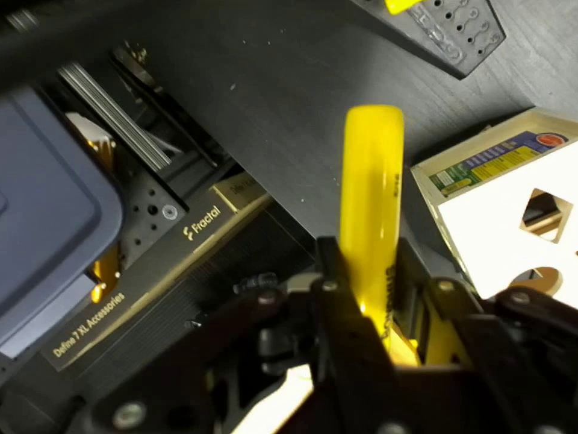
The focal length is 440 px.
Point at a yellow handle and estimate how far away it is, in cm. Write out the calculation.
Location: (374, 131)
Endpoints: (340, 224), (398, 227)
Size in pixels = √((398 − 340)² + (227 − 224)²) = 58 px
True size ≈ 1.9 cm
Distance from the camera = focal length × true size ÷ size in pixels = 440 × 1.9 ÷ 58 = 14.4 cm
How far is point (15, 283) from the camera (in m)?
0.402
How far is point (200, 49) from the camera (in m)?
0.464
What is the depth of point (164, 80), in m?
0.477
